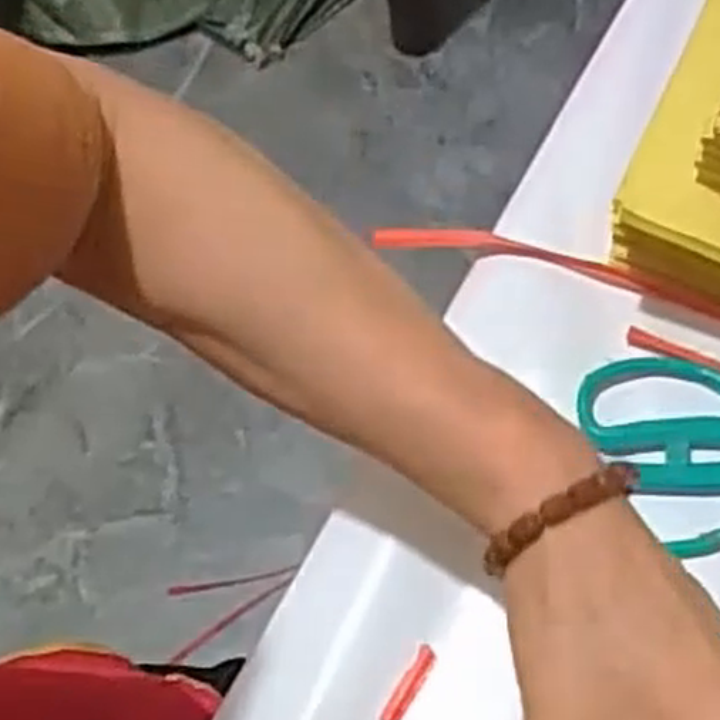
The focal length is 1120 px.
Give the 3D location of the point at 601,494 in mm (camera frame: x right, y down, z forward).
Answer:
(70, 39, 318)

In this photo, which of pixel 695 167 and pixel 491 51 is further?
pixel 491 51

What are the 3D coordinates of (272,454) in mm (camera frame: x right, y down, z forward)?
(-106, 118, 1446)

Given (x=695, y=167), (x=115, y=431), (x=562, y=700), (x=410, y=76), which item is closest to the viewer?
(x=562, y=700)

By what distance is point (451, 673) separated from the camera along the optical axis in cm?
43.9

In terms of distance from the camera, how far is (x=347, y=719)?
0.434 meters

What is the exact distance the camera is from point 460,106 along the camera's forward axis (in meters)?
1.615

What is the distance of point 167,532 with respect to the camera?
1426 millimetres

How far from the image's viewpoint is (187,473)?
145.5 cm

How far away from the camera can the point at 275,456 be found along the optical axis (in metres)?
1.444

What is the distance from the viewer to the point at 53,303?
1.539m

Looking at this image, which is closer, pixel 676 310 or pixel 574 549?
pixel 574 549

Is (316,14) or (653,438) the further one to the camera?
(316,14)

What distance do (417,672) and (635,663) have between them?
0.526ft

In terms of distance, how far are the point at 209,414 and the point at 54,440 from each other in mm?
199

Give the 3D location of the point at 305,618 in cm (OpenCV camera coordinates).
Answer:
(-2.0, 9.9, 44.4)

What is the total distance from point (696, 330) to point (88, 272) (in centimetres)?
25.4

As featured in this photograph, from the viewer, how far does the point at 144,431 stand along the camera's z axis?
148.5 cm

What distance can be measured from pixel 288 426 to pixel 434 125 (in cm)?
48.5

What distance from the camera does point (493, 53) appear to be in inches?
65.59

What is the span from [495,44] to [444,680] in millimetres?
1384

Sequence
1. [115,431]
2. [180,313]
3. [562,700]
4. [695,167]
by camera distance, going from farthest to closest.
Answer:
[115,431] → [695,167] → [180,313] → [562,700]

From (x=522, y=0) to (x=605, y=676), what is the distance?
1.578 m
